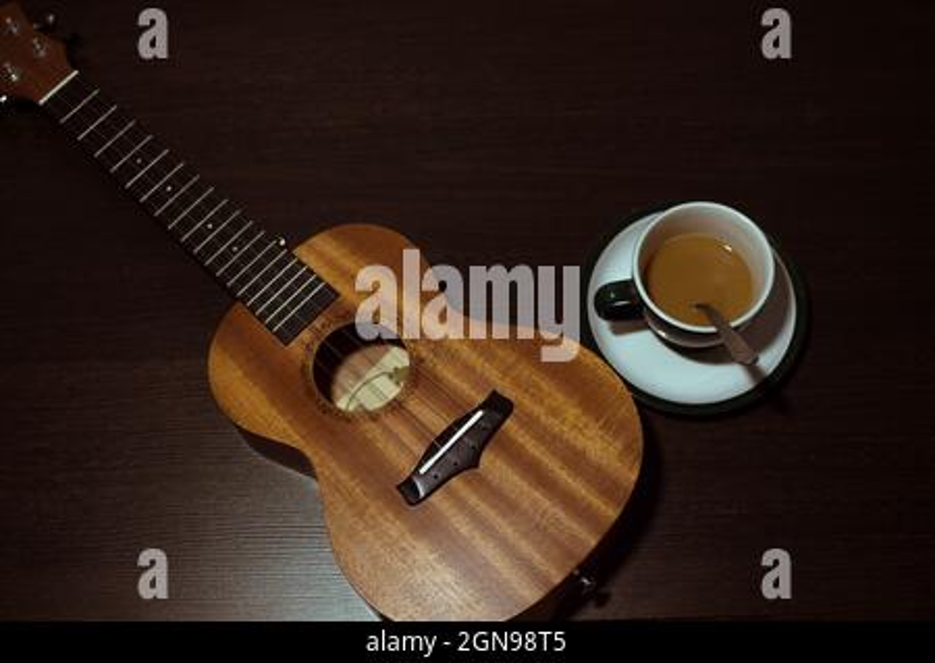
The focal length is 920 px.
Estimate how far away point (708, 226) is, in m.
0.710
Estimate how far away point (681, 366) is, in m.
0.780
